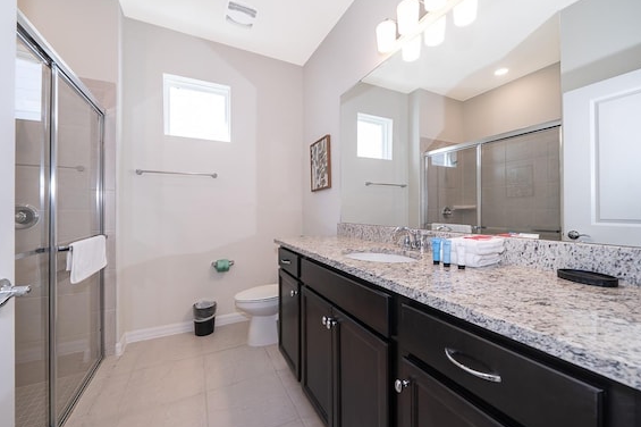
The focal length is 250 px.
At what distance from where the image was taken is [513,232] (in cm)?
101

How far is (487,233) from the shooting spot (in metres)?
1.11

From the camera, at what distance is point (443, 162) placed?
1.31 m

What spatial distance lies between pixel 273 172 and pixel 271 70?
1.05m

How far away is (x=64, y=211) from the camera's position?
1.43 metres

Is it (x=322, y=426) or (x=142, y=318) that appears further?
(x=142, y=318)

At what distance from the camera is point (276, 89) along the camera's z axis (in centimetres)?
265

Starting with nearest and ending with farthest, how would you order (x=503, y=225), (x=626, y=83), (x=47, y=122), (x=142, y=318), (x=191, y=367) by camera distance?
(x=626, y=83), (x=503, y=225), (x=47, y=122), (x=191, y=367), (x=142, y=318)

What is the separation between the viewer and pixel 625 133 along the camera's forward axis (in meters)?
0.74

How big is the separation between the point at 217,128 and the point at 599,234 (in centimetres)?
267

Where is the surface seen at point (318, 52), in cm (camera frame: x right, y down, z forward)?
(-2, -155, 244)

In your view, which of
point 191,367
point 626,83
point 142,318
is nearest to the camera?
point 626,83

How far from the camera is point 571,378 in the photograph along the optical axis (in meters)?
0.40

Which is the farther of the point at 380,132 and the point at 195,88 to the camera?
the point at 195,88

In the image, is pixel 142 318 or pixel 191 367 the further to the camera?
pixel 142 318

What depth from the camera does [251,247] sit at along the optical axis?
2559mm

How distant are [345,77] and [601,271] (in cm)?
189

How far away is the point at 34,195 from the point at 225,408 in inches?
57.0

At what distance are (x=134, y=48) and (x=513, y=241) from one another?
2.96m

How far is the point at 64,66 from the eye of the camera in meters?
1.32

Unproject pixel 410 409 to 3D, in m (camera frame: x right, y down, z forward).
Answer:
(0.25, 0.54, 0.71)

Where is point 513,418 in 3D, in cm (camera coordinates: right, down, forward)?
(36, 38, 47)

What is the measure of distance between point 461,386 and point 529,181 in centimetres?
80
